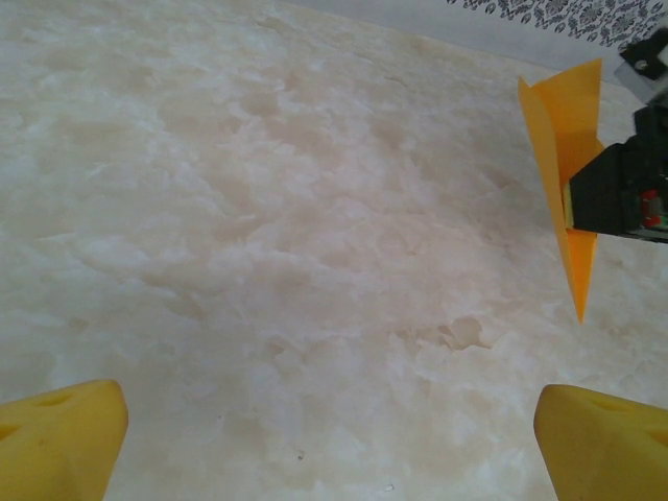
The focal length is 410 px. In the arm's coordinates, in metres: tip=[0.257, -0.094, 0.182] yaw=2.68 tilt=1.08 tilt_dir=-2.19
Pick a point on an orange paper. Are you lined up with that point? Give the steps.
Orange paper: at (559, 106)
Spot straight below the gripper: (239, 479)
Offset right in the image ≈ 0.192 m
Offset up in the image ≈ 0.243 m
Image right, in the arm's axes = (cos(yaw), sin(yaw)) = (cos(2.68), sin(2.68)) = (-0.895, 0.445)
Image up, in the arm's axes = (-sin(yaw), cos(yaw)) = (-0.445, -0.895)
Move = offset right · image right + offset up · image up = 0.192 · (-0.895, 0.445) + 0.243 · (-0.445, -0.895) = (-0.280, -0.132) m
Target = tip + move = (0.257, -0.094) + (-0.280, -0.132) = (-0.023, -0.226) m
Distance to move = √((-0.280)² + (-0.132)²) = 0.310 m
Lined up (within 0.02 m)? 0.310 ≥ 0.02, so no
